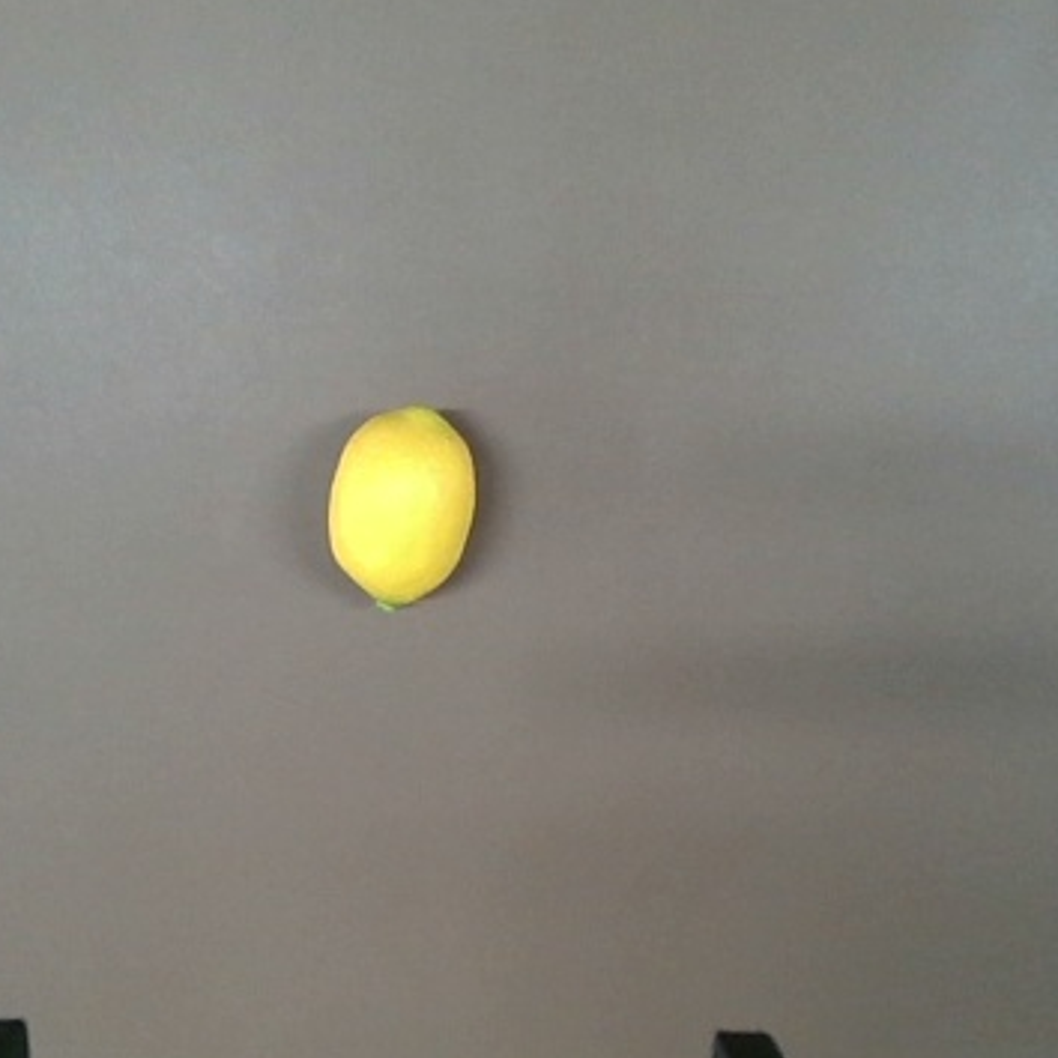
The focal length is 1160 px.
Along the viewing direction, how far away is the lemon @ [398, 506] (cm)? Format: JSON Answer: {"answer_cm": 48.6}
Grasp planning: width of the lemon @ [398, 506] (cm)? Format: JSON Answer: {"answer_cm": 6.3}
